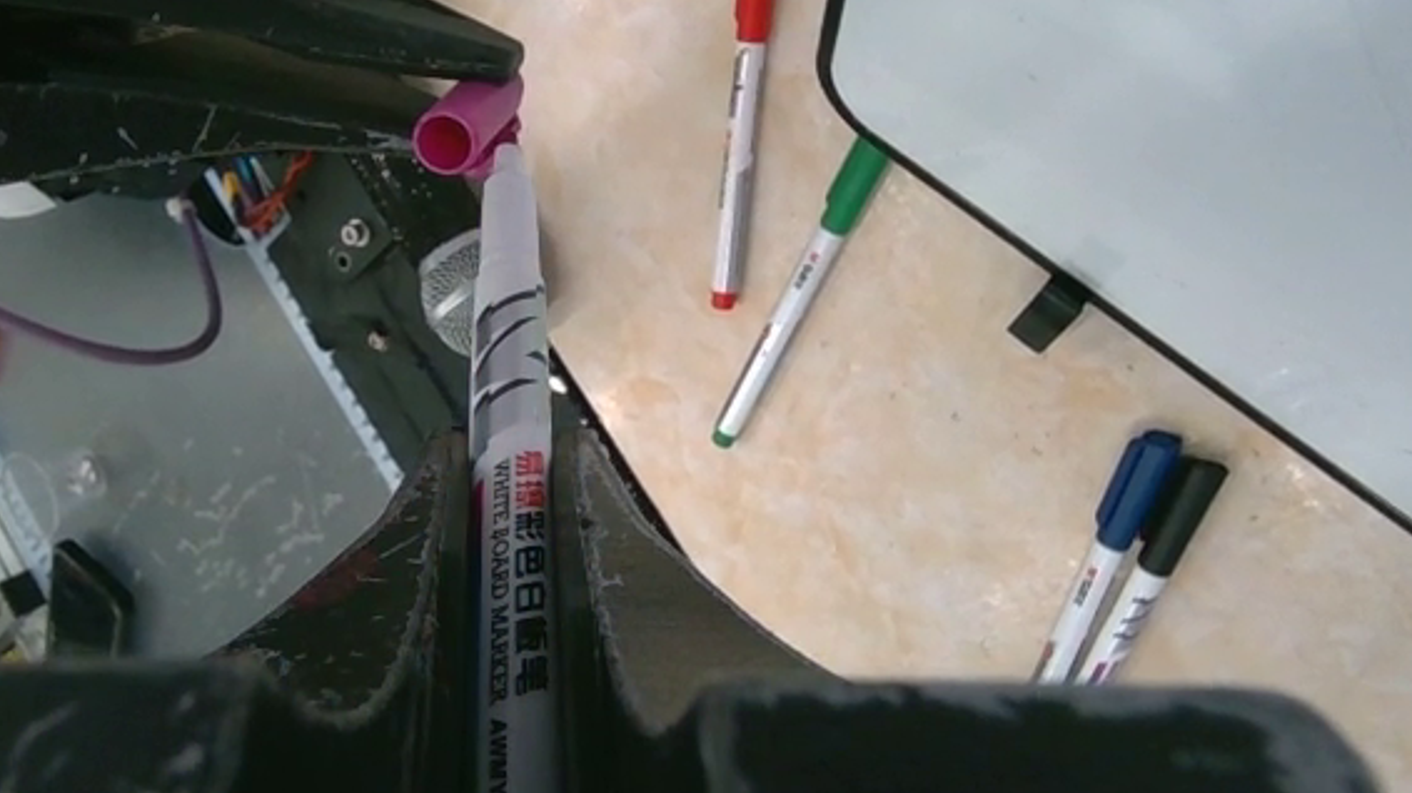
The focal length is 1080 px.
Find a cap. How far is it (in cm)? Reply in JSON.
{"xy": [1178, 509], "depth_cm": 33.4}
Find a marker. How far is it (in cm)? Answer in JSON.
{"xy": [856, 180], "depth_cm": 37.0}
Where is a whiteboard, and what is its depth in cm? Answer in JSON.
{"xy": [1223, 3], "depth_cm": 21.0}
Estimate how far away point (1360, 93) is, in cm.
20.2
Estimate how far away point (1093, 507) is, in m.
0.359
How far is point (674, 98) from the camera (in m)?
0.410
